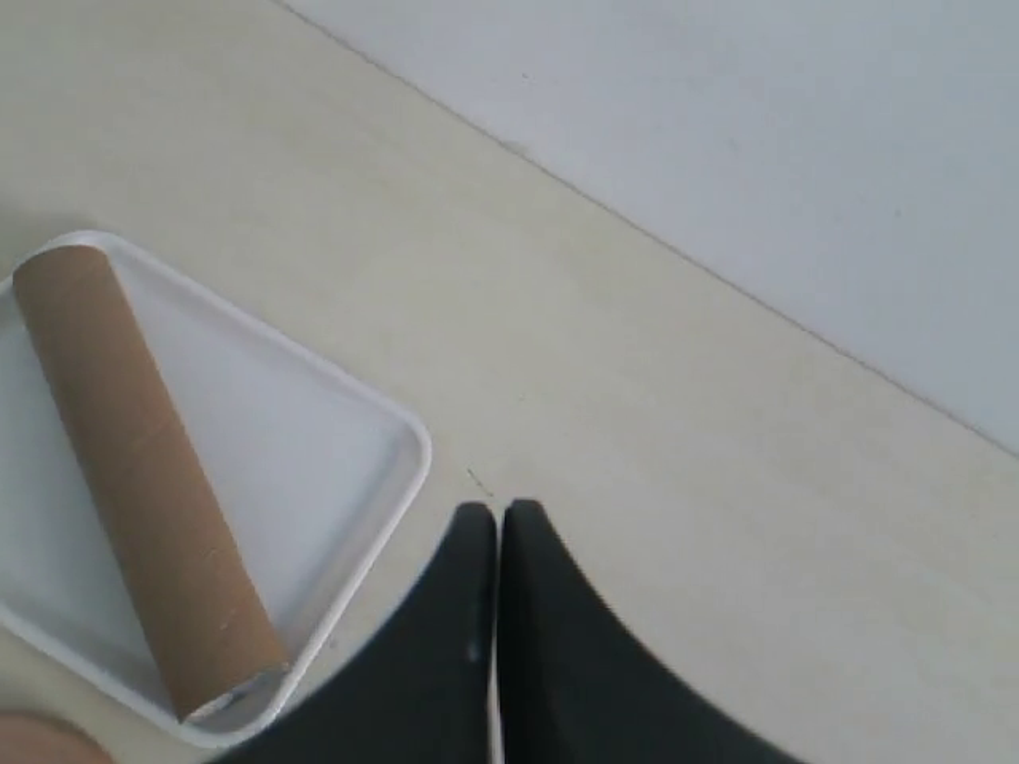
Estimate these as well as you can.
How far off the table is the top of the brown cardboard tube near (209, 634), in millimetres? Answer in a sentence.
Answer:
It reaches 52 millimetres.
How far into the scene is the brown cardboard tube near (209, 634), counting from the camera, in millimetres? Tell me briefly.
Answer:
Roughly 351 millimetres from the viewpoint.
